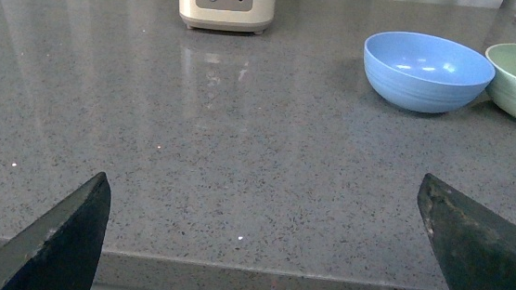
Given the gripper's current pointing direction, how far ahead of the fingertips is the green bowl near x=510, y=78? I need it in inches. That'd be 10 in.
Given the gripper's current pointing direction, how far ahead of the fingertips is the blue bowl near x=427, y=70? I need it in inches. That'd be 13 in.
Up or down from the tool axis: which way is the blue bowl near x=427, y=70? Go down.
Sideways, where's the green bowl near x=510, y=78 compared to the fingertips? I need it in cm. Close to 28 cm right.
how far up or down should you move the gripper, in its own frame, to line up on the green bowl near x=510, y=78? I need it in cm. Move 9 cm down.
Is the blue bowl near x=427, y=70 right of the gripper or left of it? Right for the blue bowl near x=427, y=70.
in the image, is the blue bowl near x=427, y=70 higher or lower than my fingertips In the image, the blue bowl near x=427, y=70 appears higher than the fingertips.
